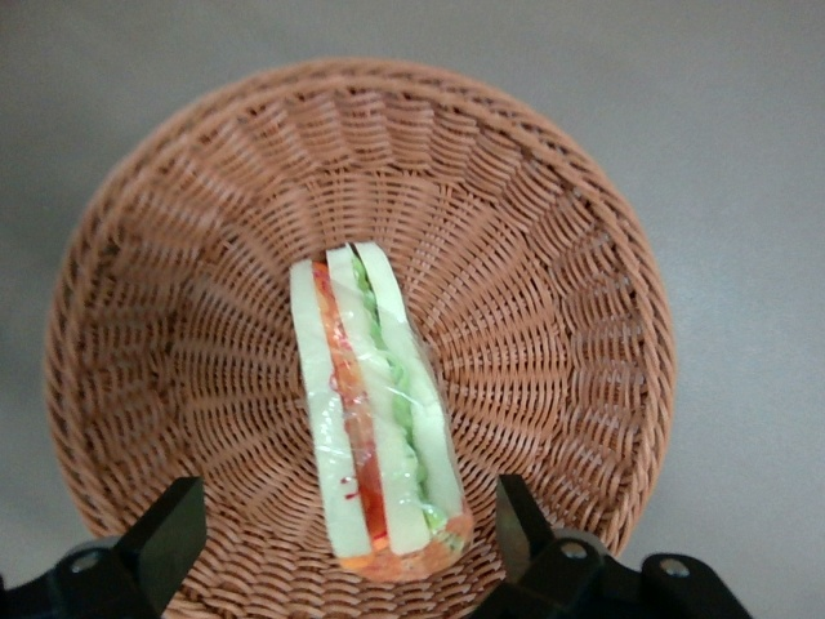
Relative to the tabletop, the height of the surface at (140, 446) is 3.5cm.
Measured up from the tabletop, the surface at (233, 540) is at 2.6cm.
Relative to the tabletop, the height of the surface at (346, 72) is 5.2cm.
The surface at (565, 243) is 3.1cm above the tabletop.
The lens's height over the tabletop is 28.1cm.
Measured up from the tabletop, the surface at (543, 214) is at 3.0cm.
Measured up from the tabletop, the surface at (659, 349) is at 5.2cm.
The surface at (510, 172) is 3.5cm above the tabletop.
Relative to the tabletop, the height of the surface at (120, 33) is 0.0cm.
